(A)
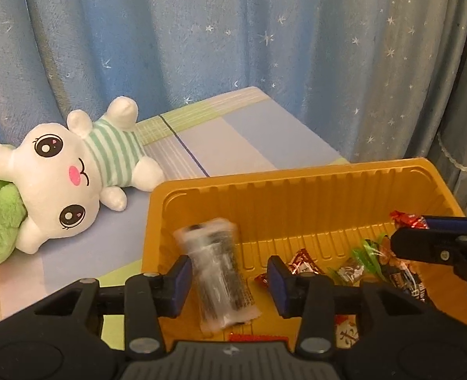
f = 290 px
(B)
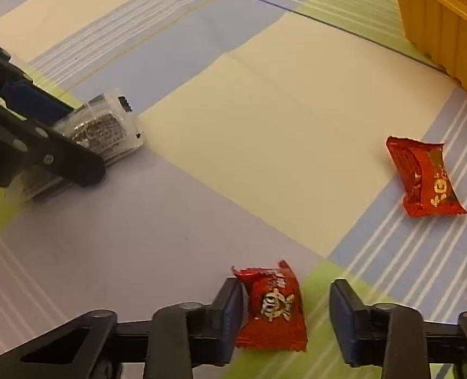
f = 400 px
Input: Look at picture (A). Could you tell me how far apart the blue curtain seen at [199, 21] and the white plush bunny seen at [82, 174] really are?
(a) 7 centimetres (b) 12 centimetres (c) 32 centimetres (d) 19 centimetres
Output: c
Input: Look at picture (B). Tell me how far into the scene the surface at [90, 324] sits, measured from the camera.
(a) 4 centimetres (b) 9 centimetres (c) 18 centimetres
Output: b
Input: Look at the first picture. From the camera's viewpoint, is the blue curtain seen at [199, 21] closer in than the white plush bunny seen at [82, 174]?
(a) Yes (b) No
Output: b
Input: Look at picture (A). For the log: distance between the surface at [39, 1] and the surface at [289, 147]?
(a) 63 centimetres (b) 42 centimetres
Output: b
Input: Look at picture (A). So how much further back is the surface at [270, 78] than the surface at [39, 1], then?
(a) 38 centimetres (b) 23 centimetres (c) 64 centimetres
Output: a
